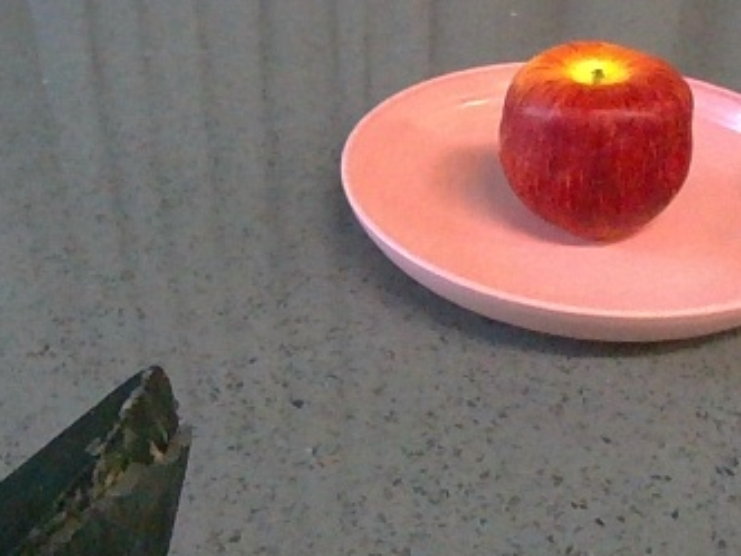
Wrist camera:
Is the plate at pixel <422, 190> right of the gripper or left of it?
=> Left.
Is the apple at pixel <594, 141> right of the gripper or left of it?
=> Right.
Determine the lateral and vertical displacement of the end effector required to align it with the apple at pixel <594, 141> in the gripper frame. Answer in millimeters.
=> 39 mm to the right and 68 mm down.
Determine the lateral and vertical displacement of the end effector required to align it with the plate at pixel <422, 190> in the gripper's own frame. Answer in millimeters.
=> 21 mm to the left and 112 mm down.
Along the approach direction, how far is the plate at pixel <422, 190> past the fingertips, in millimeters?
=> Approx. 237 mm.
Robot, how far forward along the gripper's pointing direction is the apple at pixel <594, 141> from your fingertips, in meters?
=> Approx. 0.194 m.
